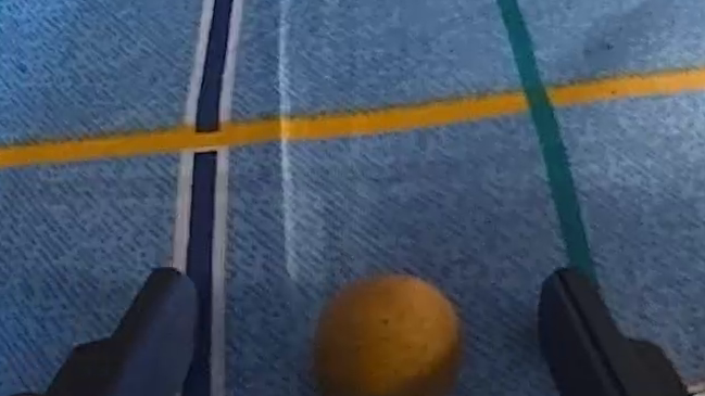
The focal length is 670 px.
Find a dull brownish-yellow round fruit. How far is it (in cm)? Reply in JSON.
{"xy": [388, 341], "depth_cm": 10.0}
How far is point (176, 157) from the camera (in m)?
0.15
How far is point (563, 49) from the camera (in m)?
0.17
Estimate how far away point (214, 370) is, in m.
0.12
